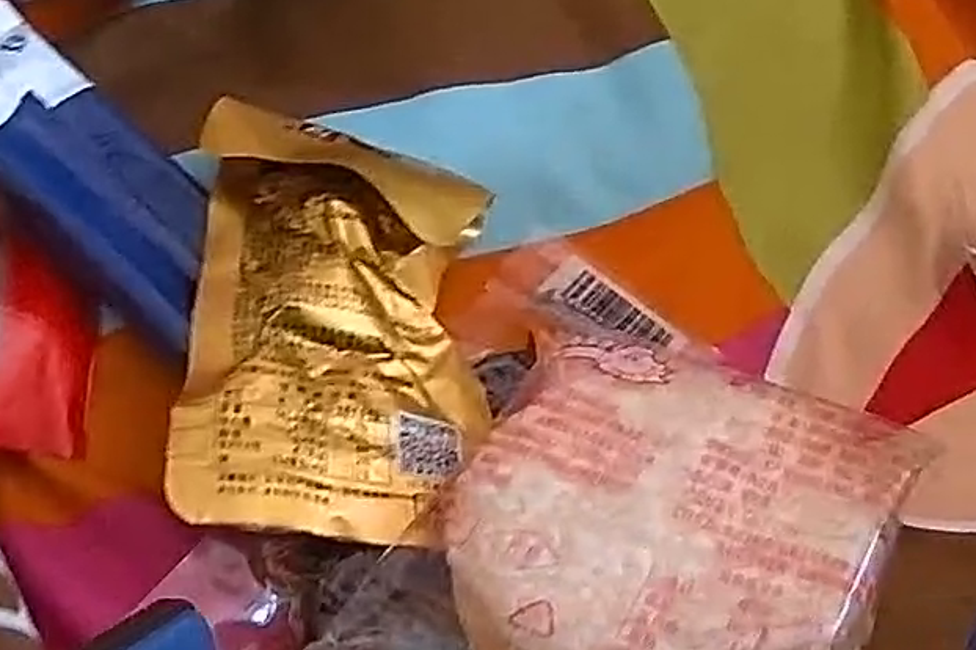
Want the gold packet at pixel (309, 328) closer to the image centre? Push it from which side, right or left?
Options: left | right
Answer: left
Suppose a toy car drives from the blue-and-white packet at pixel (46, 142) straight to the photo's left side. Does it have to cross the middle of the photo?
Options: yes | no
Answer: no
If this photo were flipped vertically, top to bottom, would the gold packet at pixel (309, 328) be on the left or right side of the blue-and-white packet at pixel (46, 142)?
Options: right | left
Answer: right
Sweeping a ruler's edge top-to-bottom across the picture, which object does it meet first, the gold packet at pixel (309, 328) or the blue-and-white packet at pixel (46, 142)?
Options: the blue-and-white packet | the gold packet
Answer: the blue-and-white packet
